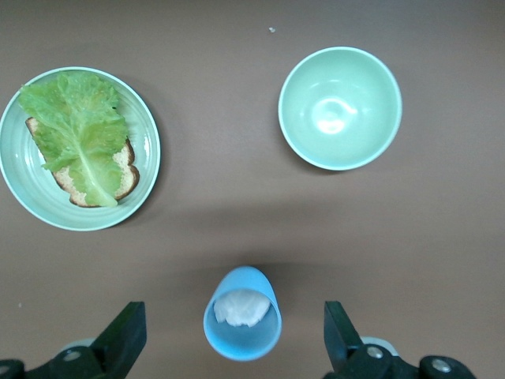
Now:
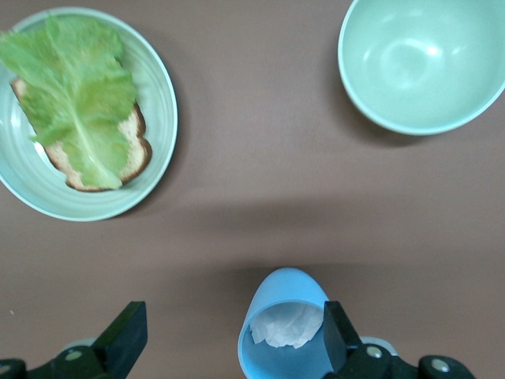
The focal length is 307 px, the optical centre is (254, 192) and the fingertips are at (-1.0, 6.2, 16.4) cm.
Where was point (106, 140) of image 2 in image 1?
[104, 168]
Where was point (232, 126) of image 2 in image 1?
[203, 156]
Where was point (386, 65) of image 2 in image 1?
[316, 116]
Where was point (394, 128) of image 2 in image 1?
[320, 165]
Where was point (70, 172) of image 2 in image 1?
[73, 192]
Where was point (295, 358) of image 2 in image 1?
[249, 334]
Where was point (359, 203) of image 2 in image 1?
[300, 216]
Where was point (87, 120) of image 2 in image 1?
[89, 152]
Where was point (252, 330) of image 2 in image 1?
[216, 312]
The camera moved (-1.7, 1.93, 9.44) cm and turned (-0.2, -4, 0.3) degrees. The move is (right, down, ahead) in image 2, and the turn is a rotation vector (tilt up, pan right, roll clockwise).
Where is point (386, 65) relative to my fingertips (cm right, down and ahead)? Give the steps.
Same point in image 1: (316, 116)
Lens distortion: small
With the camera's turn undone = (316, 116) rotated by (0.2, 4, -0.3) degrees = (338, 113)
Shift in x = 338 - 386 = -48 px
Pixels from centre = 338 - 254 = 84 px
Depth = (focal length × move right - pixels from centre × move ahead) / shift = (307 × (-1.7) - 84 × 9.44) / (-48) = (-521.9 - 792.96) / (-48) = -1314.86 / (-48) = 27.4 cm
Right of the camera ≈ 11.9 cm
Down from the camera ≈ -11.6 cm
From the fingertips = (right, down, depth) - fingertips = (11.9, -11.6, 27.4) - (-1.0, 6.2, 16.4) = (12.9, -17.8, 11.0) cm
Between the fingers? no
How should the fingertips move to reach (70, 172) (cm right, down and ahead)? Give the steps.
Same point in image 1: (73, 192)
Lens distortion: small
With the camera's turn undone = (73, 192) rotated by (0.2, 4, -0.3) degrees = (101, 192)
Shift in x = 101 - 70 = 31 px
Pixels from centre = 101 - 254 = -153 px
Depth = (focal length × move right - pixels from centre × move ahead) / shift = (307 × (-1.7) - (-153) × 9.44) / 31 = (-521.9 - (-1444.32)) / 31 = 922.42 / 31 = 29.8 cm
Right of the camera ≈ -18.1 cm
Down from the camera ≈ -2.0 cm
From the fingertips = (right, down, depth) - fingertips = (-18.1, -2.0, 29.8) - (-1.0, 6.2, 16.4) = (-17.1, -8.2, 13.4) cm
Between the fingers? no
